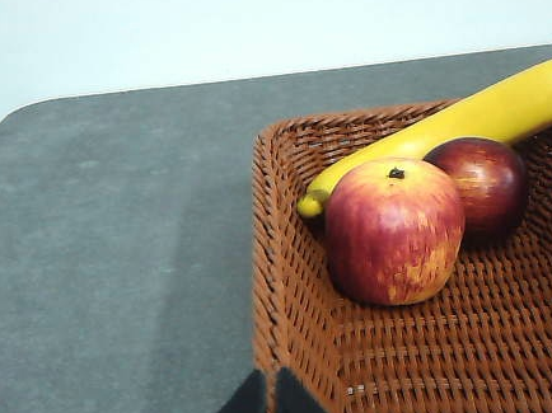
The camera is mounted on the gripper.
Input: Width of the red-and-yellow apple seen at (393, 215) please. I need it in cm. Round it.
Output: around 7 cm
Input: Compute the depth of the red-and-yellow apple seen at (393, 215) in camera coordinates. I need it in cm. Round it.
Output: around 27 cm
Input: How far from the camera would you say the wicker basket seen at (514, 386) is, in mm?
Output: around 255 mm
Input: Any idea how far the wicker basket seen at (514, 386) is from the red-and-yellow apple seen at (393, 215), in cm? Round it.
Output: around 9 cm
